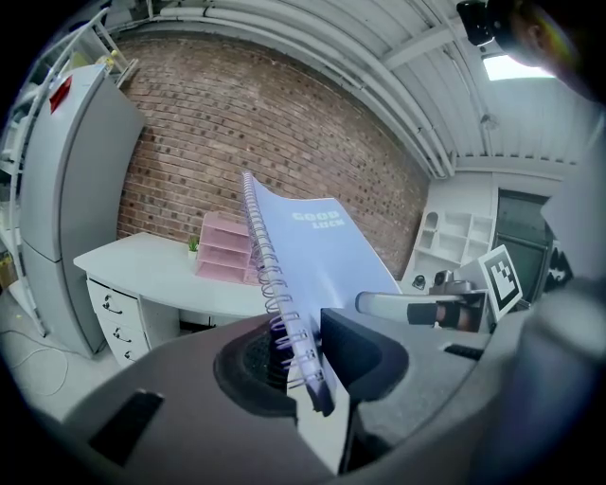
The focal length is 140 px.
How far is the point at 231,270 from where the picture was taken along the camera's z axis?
68.6 centimetres

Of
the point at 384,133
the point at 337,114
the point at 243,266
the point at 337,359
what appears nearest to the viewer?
the point at 337,359

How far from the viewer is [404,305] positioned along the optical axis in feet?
0.35

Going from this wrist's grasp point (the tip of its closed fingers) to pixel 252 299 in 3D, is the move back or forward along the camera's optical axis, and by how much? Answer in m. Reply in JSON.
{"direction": "forward", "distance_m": 0.449}

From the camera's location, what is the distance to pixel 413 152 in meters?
1.58

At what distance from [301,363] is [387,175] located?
184.3cm

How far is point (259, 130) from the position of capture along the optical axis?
2.739ft

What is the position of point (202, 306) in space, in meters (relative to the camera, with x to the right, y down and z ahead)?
(-0.360, 0.231, 0.412)

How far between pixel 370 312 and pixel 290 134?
1192mm

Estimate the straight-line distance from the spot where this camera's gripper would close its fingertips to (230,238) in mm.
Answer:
641

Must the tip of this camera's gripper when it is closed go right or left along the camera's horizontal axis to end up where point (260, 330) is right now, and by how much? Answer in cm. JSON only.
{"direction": "left", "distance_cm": 3.2}

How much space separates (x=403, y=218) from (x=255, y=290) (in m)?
2.00

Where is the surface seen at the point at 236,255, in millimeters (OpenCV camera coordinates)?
(-339, 73, 664)

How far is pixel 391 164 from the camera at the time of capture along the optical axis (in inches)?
55.73

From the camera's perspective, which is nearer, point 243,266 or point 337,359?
point 337,359

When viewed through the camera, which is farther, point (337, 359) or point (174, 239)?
point (174, 239)

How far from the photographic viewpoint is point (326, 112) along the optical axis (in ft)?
3.22

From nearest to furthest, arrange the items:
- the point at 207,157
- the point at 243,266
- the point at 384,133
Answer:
the point at 243,266
the point at 207,157
the point at 384,133

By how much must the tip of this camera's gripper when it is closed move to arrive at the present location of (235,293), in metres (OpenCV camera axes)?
(-0.305, 0.172, 0.446)

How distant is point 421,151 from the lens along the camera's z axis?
140.4 cm

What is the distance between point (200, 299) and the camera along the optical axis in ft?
1.43

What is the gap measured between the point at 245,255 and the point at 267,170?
24.61 inches

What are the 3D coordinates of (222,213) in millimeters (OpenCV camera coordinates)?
(-560, -183, 880)

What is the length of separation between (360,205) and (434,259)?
1.42m

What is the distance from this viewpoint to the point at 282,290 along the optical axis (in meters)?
0.09

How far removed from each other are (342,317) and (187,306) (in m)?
0.55

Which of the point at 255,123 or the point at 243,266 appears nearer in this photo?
the point at 243,266
